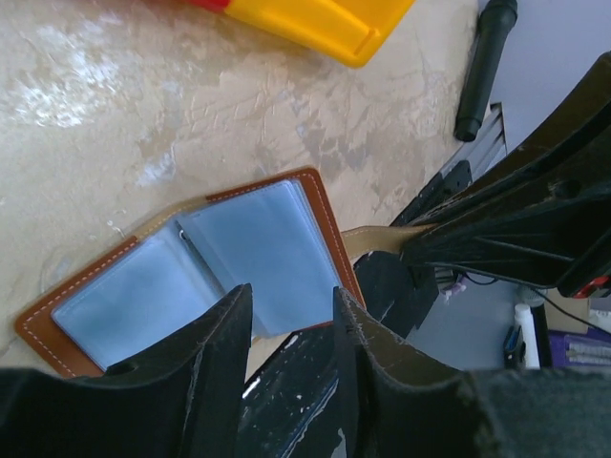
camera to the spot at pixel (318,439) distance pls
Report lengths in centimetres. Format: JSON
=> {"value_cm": 28.0}
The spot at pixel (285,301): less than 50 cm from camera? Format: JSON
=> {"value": true}
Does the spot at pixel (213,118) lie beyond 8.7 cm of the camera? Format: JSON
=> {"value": true}
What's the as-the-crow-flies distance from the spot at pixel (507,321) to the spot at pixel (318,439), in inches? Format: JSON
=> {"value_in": 21.1}
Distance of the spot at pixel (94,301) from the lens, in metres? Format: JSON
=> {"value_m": 0.157}
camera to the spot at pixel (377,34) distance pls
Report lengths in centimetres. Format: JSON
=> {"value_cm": 24.7}
